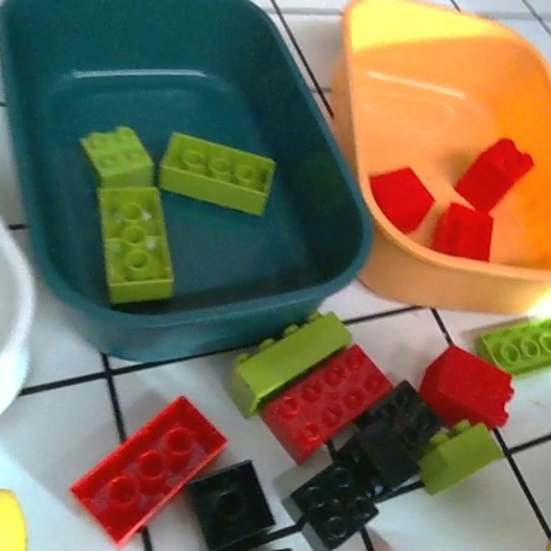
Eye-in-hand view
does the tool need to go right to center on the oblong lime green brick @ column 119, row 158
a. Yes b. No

b

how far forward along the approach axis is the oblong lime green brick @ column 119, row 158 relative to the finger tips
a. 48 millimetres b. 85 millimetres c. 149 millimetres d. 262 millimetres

d

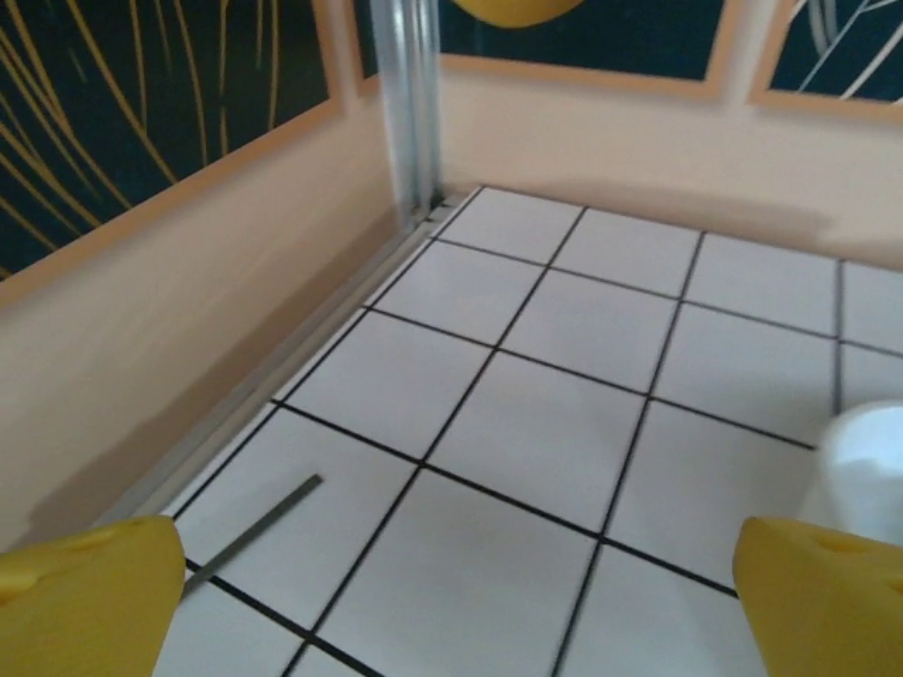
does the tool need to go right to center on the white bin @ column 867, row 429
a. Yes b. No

a

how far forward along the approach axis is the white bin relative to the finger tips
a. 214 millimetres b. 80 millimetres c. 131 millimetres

c

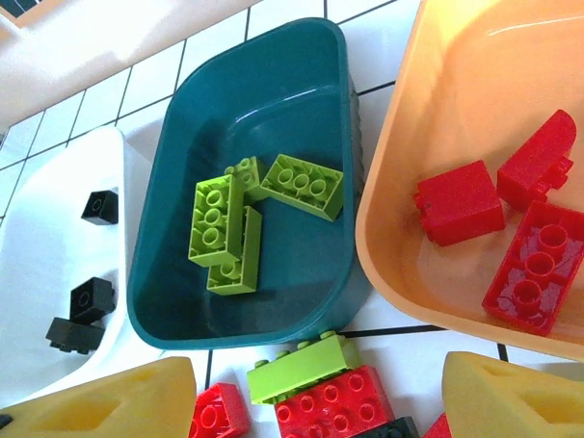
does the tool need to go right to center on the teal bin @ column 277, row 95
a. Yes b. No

b

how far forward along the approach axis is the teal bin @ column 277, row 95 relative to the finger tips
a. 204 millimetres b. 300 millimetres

b

